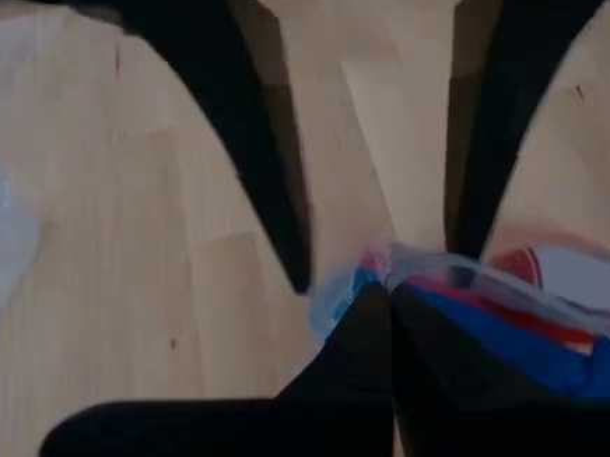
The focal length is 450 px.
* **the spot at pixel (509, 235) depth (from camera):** 26.2 cm.
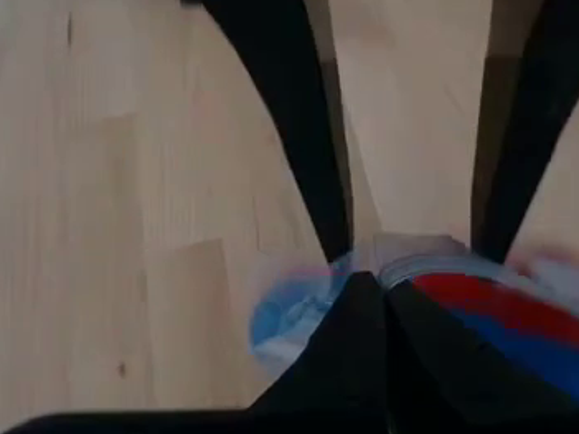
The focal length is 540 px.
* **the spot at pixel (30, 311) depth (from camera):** 29.8 cm.
